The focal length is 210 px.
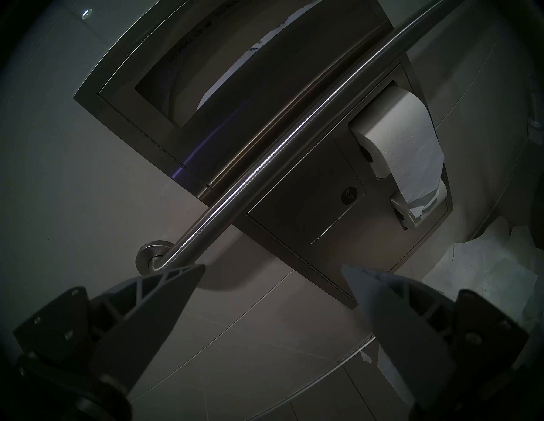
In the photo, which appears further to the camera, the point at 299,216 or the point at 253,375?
the point at 253,375

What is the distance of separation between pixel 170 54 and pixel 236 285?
408 millimetres

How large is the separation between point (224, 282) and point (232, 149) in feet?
0.855

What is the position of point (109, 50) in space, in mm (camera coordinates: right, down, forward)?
(-199, -197, 193)

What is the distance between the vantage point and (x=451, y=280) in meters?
0.621

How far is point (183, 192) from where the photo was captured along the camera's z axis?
0.307m

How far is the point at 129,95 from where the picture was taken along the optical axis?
0.226 meters

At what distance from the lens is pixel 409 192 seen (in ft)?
1.197

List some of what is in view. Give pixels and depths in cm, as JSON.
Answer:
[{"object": "toilet seat cover", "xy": [224, 85], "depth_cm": 26.0}]

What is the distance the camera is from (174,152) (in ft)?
0.901

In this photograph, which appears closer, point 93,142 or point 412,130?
point 93,142

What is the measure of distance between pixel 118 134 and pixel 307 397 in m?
1.068

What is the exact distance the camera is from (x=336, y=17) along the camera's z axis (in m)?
0.260

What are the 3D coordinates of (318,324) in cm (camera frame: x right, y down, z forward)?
(13.8, 32.9, 57.7)

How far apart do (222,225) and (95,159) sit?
0.200 m

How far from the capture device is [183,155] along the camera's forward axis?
0.279m

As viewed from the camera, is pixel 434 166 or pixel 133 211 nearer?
pixel 133 211

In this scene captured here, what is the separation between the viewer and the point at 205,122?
0.892ft
